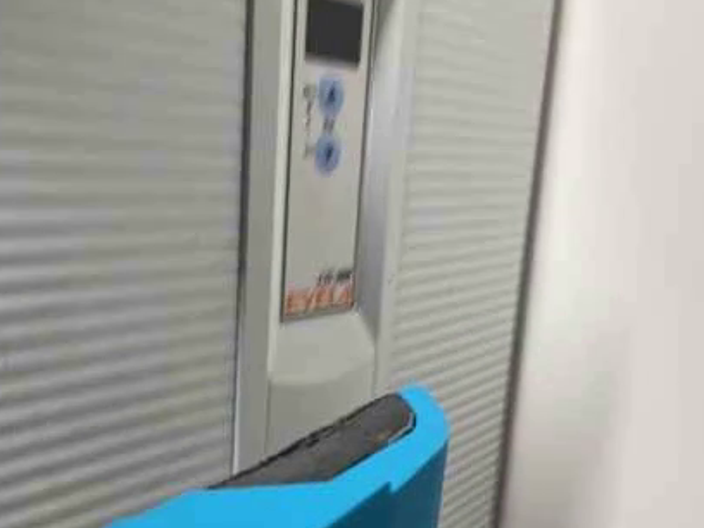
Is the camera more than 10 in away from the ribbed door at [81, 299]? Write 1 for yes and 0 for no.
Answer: 0
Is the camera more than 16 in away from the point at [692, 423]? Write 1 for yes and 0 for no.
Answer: 0
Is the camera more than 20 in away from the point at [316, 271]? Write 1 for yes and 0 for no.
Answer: 0
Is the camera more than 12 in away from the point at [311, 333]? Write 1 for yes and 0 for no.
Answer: 0
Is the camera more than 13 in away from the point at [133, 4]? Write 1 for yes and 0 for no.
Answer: 0
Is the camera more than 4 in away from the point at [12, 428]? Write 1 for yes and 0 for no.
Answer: 1
